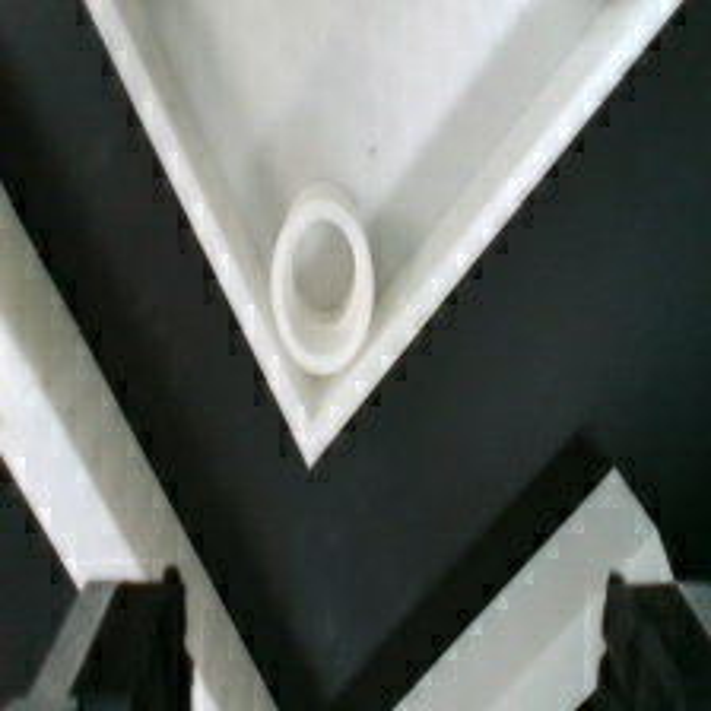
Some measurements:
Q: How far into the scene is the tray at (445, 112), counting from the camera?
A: 17.6 centimetres
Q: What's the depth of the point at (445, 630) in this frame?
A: 21.2 centimetres
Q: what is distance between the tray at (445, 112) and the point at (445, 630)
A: 11.9 centimetres
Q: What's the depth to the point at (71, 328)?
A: 18.1 centimetres
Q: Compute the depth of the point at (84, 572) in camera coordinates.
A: 16.9 centimetres
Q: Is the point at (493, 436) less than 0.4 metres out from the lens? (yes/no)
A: yes
